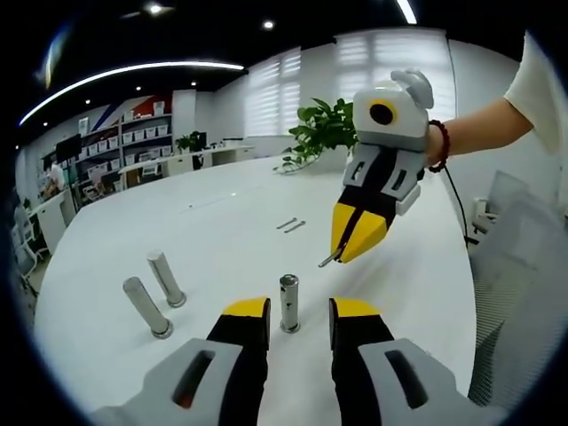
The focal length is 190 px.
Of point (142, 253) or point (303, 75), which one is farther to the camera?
point (303, 75)

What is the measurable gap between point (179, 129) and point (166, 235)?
519.3cm

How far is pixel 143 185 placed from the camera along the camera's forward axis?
26.61 inches

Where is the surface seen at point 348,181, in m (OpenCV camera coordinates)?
(0.050, -0.034, 0.177)

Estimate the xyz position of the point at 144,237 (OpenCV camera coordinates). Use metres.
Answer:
(-0.299, 0.042, 0.276)

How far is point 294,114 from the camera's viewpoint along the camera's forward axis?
2.920 m

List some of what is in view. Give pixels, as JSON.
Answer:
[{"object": "thin cotter pin", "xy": [330, 259]}]

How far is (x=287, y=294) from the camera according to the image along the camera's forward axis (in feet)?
0.415

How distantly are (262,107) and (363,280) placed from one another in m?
4.021

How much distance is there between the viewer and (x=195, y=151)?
2888mm

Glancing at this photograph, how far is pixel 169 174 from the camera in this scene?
2283 millimetres

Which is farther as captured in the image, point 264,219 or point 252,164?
point 252,164

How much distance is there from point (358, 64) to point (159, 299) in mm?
3010

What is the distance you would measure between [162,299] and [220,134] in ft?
17.953

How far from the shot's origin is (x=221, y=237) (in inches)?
11.66

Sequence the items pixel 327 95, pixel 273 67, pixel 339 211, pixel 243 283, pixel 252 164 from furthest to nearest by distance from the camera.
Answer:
1. pixel 273 67
2. pixel 327 95
3. pixel 252 164
4. pixel 243 283
5. pixel 339 211

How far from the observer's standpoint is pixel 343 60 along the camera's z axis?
2.007 metres

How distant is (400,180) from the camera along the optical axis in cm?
15.0
